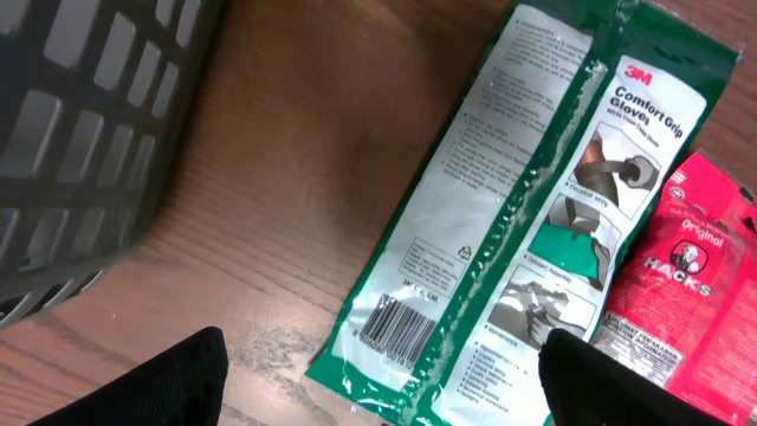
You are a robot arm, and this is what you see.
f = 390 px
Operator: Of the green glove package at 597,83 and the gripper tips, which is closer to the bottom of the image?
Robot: The gripper tips.
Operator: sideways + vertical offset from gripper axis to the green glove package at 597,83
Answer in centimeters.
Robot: Right: 12.9 centimeters; up: 4.2 centimeters.
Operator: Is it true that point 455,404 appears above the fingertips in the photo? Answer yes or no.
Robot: No.
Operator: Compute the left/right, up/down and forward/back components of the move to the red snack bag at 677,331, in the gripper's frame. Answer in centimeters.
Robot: Right: 16.4 centimeters; down: 7.8 centimeters; forward: 8.9 centimeters.
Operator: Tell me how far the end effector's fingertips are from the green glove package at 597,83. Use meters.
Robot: 0.215 meters.
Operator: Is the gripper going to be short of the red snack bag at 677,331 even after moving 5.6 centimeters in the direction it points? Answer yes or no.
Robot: Yes.
